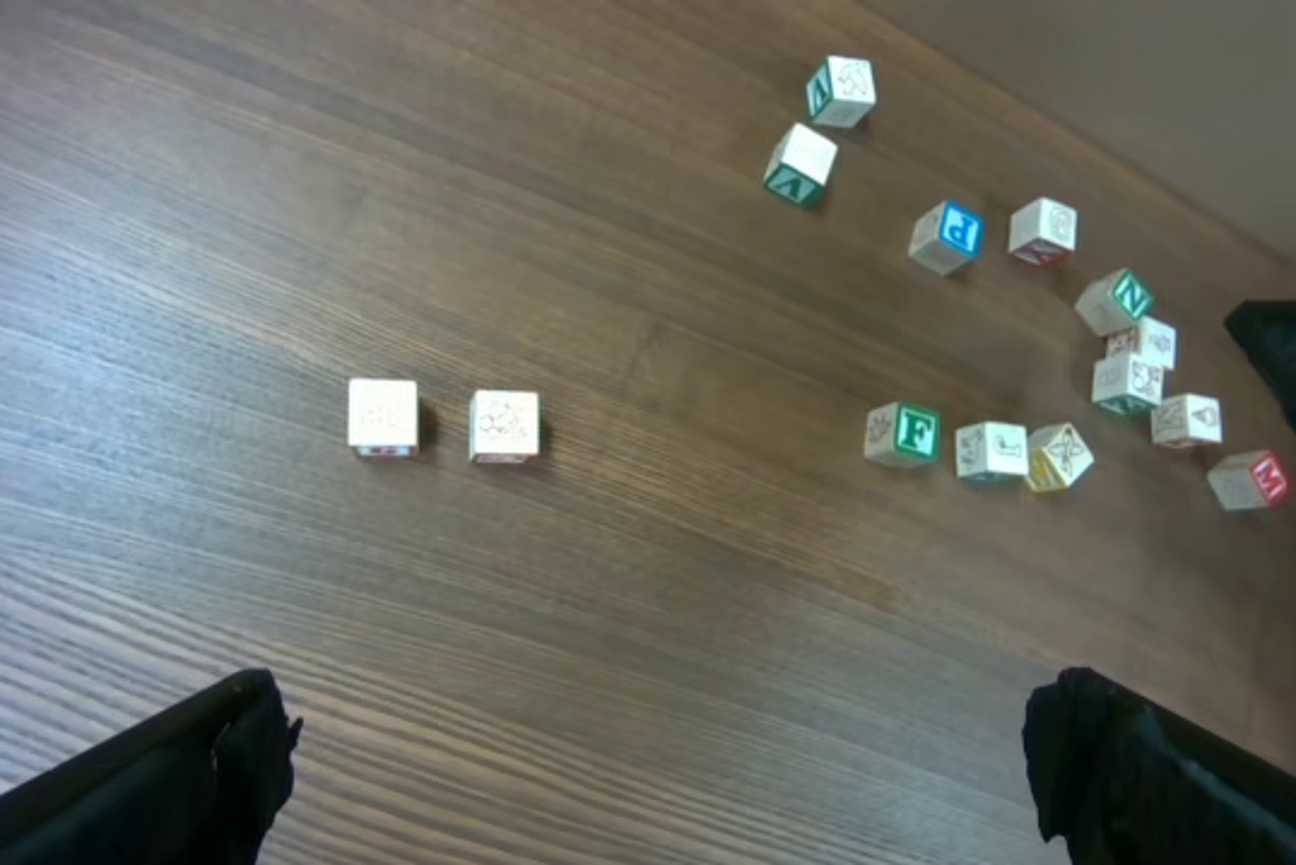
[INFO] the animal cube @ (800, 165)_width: 1.4 in
